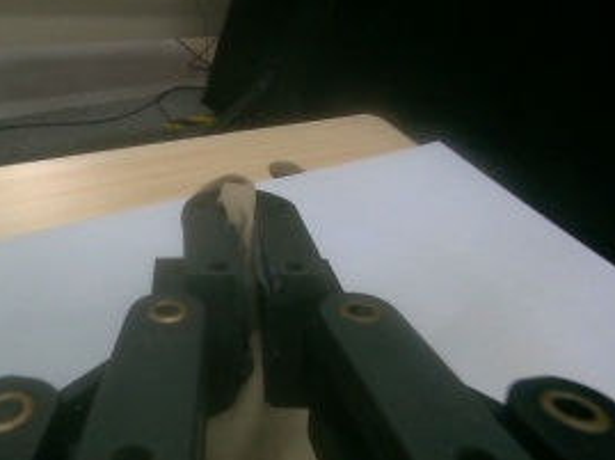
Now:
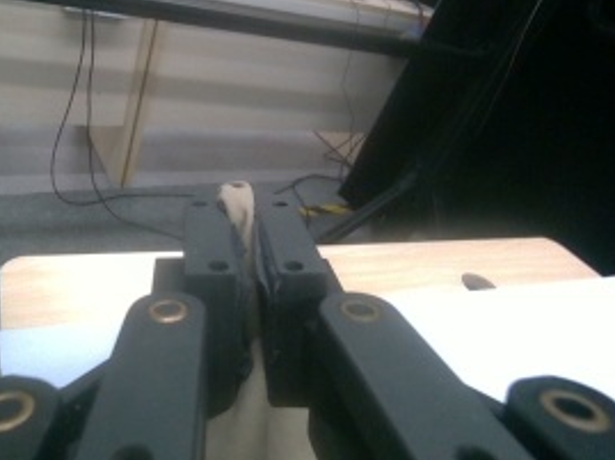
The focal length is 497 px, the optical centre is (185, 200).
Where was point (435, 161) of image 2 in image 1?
[288, 55]
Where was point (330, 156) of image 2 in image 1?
[195, 65]
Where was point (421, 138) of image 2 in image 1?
[273, 32]
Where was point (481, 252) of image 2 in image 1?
[298, 137]
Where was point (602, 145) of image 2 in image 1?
[435, 19]
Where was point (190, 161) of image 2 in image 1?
[40, 86]
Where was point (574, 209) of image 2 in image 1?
[416, 87]
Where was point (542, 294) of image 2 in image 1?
[352, 171]
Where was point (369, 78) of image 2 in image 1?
out of view
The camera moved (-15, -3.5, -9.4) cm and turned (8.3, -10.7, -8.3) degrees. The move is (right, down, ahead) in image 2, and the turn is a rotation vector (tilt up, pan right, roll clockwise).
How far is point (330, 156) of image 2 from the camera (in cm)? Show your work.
Match in image 1: (195, 65)
Lens distortion: small
With the camera's turn undone = (195, 65) rotated by (-8.3, 10.7, 8.3) degrees = (302, 147)
Parallax in x = 302 − 330 = -28 px
Pixels from centre = 302 − 185 = 117 px
Depth = (focal length × move right − pixels from centre × move ahead) ÷ parallax = (497 × (-15) − 117 × (-9.4)) ÷ (-28) = (-7455 − (-1099.8)) ÷ (-28) = -6355.2 ÷ (-28) = 227.0 cm
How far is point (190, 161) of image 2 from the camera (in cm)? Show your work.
Match in image 1: (40, 86)
Lens distortion: small
With the camera's turn undone = (40, 86) rotated by (-8.3, 10.7, 8.3) degrees = (150, 150)
Parallax in x = 150 − 190 = -40 px
Pixels from centre = 150 − 185 = -35 px
Depth = (focal length × move right − pixels from centre × move ahead) ÷ parallax = (497 × (-15) − (-35) × (-9.4)) ÷ (-40) = (-7455 − 329) ÷ (-40) = -7784 ÷ (-40) = 194.6 cm
